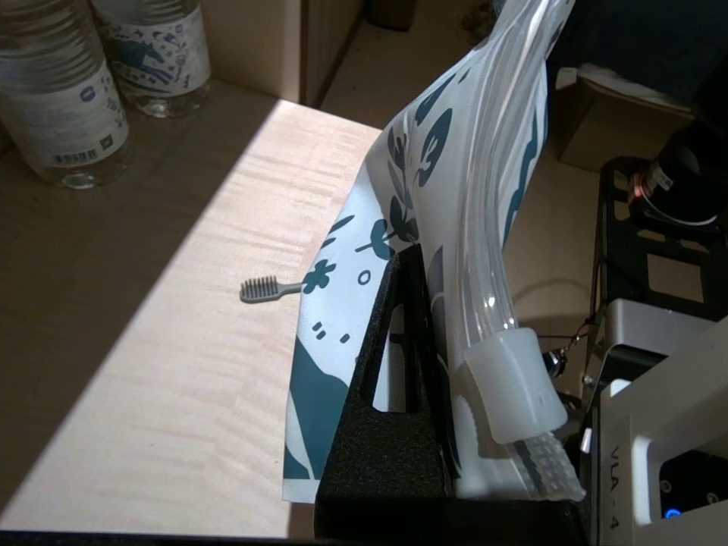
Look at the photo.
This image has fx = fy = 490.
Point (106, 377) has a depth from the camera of 0.281 meters.
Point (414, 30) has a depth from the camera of 2.137 meters.
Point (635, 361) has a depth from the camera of 0.440 meters.
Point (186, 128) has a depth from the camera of 0.399 meters.
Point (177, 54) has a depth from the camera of 0.360 meters.
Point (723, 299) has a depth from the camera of 0.488 meters.
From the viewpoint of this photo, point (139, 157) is 0.376 meters away.
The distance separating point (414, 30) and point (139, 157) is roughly 2.043 meters.
